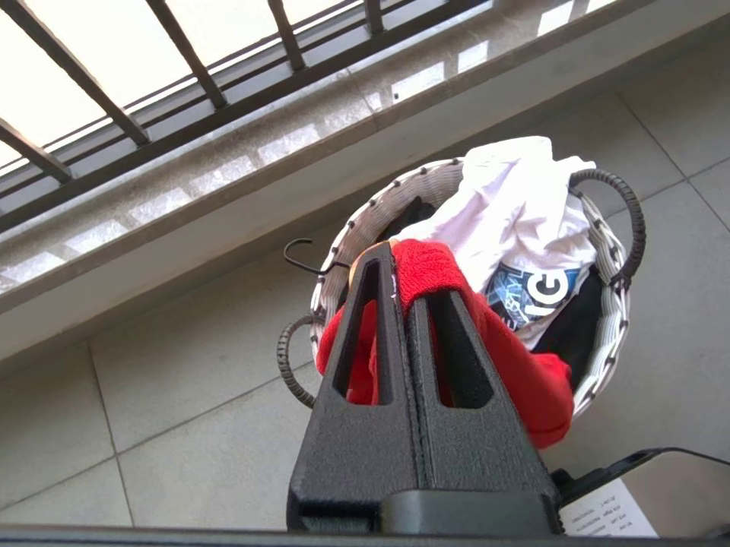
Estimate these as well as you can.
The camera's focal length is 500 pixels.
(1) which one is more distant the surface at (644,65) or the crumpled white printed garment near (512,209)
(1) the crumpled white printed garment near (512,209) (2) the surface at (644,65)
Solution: 2
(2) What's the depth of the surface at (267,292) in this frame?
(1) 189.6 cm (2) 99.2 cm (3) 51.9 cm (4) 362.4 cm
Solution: 2
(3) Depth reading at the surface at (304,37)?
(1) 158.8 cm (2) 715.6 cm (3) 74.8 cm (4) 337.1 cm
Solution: 3
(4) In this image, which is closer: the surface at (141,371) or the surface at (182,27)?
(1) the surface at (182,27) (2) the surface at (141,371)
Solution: 1
